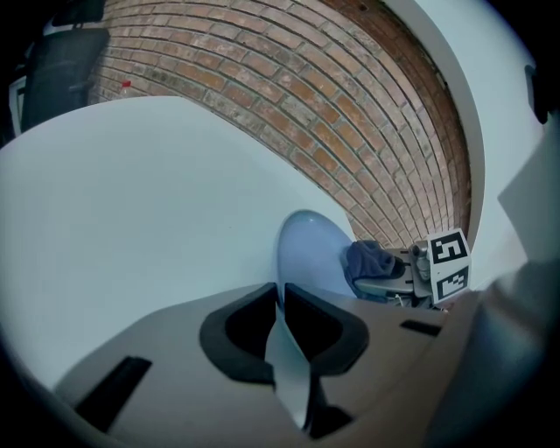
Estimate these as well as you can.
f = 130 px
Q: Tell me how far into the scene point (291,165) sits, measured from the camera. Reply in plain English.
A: Seen from the camera, point (291,165) lies at a depth of 45.3cm.
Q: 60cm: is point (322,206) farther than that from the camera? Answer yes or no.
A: no
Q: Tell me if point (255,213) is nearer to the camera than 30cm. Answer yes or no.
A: yes
